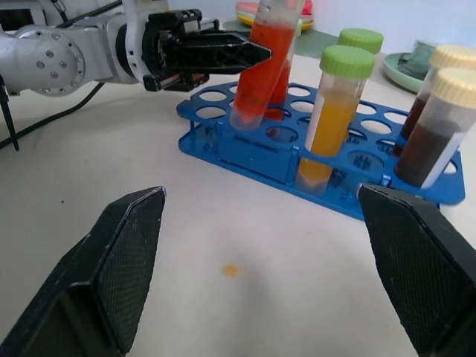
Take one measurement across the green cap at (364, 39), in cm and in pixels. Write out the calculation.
True size ≈ 3.4 cm
Edge pixels: (341, 33), (381, 44)
Size in pixels = sqrt((381 - 341)^2 + (44 - 33)^2) = 41 px
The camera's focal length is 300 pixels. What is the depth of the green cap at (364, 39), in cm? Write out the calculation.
Distance = focal length * true size / size in pixels = 300 * 3.4 / 41 = 24.9 cm
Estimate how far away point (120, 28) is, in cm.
24.4
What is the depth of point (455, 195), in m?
0.206
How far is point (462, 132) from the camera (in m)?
0.180
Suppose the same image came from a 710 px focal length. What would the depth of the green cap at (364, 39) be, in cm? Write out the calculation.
Distance = focal length * true size / size in pixels = 710 * 3.4 / 41 = 58.9 cm
